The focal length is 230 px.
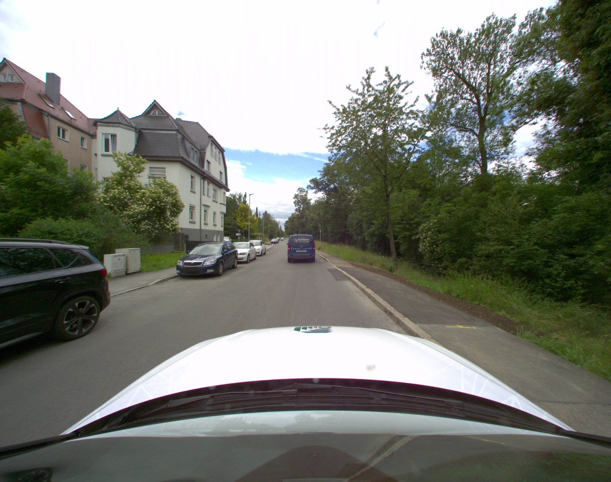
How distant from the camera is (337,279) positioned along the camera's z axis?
8.70 m

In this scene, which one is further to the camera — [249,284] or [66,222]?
[66,222]

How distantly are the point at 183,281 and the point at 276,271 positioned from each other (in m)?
3.99

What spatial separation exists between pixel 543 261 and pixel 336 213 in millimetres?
39549

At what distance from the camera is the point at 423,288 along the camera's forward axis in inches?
264

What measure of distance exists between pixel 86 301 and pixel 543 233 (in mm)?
16788

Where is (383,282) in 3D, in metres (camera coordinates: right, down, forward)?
(2.45, 1.40, 7.60)

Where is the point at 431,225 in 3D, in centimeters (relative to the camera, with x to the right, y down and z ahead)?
(941, -106, 1773)

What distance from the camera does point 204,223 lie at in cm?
2833

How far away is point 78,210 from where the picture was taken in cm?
1195

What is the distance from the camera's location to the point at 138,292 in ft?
22.0

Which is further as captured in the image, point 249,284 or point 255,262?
point 255,262

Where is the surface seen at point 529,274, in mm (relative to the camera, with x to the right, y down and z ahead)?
(10346, 1611, 10767)

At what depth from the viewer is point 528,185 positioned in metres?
13.8

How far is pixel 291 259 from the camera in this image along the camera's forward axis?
50.1 feet

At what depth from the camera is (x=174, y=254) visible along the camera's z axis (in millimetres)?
15832

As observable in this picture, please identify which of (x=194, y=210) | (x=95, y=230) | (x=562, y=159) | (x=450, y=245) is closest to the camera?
(x=562, y=159)

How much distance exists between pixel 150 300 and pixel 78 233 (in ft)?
21.8

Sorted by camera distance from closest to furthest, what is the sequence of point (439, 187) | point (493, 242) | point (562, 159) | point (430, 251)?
point (562, 159)
point (493, 242)
point (430, 251)
point (439, 187)

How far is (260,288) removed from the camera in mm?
7136

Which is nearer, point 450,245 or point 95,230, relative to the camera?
point 95,230

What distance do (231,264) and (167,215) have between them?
33.1 feet

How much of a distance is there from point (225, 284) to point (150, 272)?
14.9 feet
